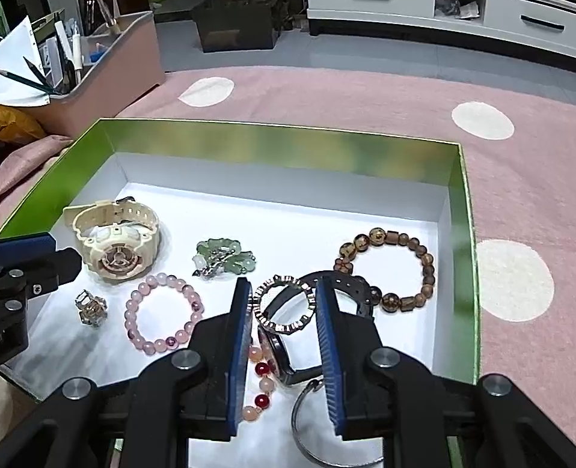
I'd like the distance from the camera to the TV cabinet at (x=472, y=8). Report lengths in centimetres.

132.2 cm

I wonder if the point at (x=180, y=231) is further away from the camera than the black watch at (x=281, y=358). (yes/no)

yes

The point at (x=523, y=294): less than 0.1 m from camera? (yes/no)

no

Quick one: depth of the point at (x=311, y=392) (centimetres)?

19.0 cm

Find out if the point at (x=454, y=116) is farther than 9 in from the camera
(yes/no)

yes

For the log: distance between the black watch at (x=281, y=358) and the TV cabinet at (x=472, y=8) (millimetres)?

1799 mm

